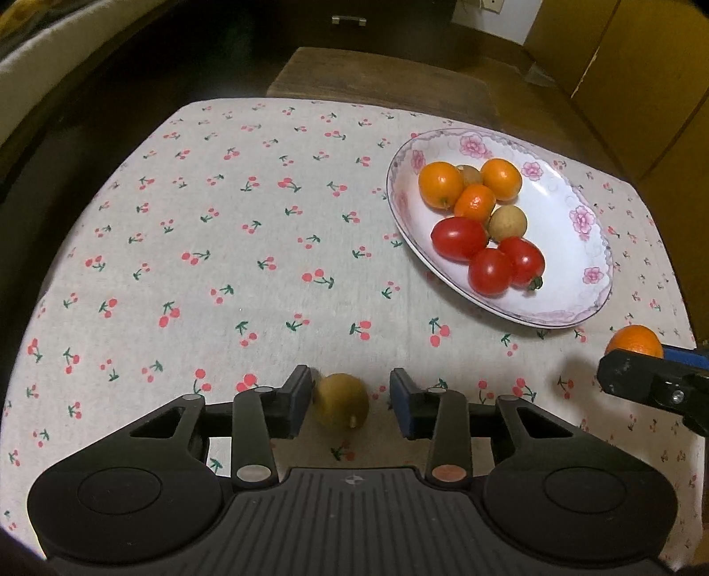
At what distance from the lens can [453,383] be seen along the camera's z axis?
0.588 feet

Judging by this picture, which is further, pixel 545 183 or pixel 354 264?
pixel 545 183

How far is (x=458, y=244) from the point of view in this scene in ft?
0.640

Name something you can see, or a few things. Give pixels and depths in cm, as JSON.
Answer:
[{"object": "brown longan", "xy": [341, 401], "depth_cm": 14.8}, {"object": "cherry-print tablecloth", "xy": [221, 247], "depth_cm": 20.2}]

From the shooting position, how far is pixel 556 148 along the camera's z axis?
0.775 m

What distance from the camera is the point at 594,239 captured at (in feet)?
0.704

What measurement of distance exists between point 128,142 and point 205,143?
0.155 m

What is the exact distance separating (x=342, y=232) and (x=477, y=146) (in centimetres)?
14.9

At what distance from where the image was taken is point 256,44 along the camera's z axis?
680mm

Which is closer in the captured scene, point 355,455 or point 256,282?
point 355,455

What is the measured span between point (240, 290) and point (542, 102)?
1.277 metres

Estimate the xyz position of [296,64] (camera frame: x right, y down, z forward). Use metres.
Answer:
(-0.073, -0.301, 0.341)

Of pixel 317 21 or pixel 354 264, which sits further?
pixel 317 21

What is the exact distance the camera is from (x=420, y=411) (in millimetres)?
101

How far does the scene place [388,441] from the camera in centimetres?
16.2

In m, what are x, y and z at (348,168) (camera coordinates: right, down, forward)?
(-0.004, -0.107, 0.256)

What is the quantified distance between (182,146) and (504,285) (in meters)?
0.289

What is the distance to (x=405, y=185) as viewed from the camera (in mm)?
221
